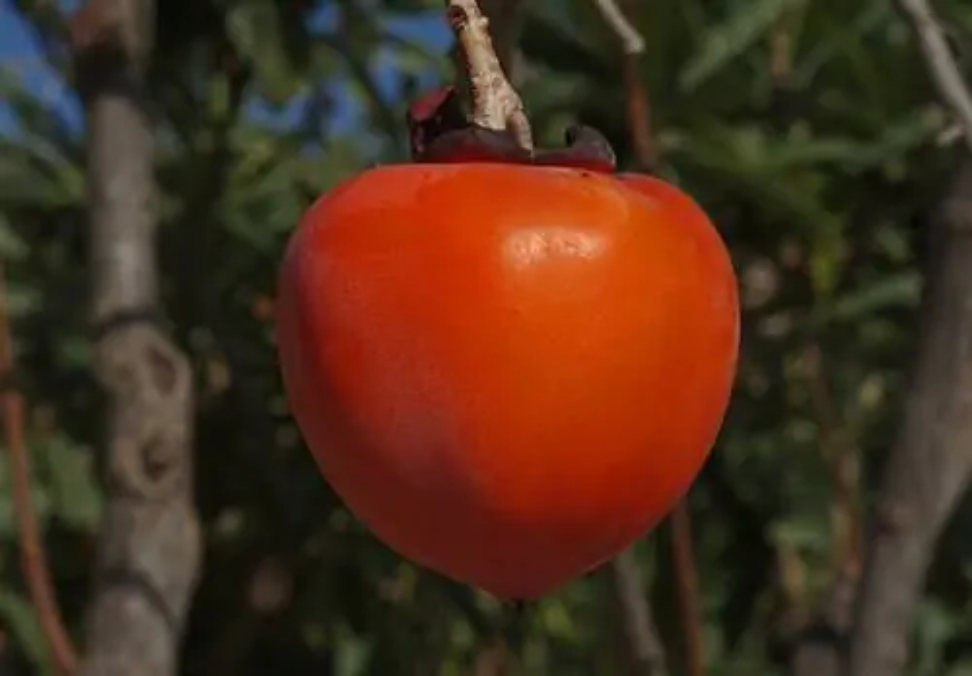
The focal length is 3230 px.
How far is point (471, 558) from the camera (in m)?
0.50
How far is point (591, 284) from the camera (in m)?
0.49
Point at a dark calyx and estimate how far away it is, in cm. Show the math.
Position in the image: (490, 144)
Edges: (409, 125), (615, 160)
Size in pixels = sqrt((615 - 409)^2 + (160 - 125)^2) = 209 px
Actual size: about 3.4 cm
Depth = focal length * actual size / size in pixels = 3230 * 3.4 / 209 = 52.5 cm
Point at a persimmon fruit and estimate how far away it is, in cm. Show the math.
Position in the image: (506, 360)
Edges: (277, 309), (724, 403)
Size in pixels = sqrt((724 - 277)^2 + (403 - 309)^2) = 457 px
Actual size: about 6.9 cm
Depth = focal length * actual size / size in pixels = 3230 * 6.9 / 457 = 48.8 cm
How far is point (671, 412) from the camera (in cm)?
49.6
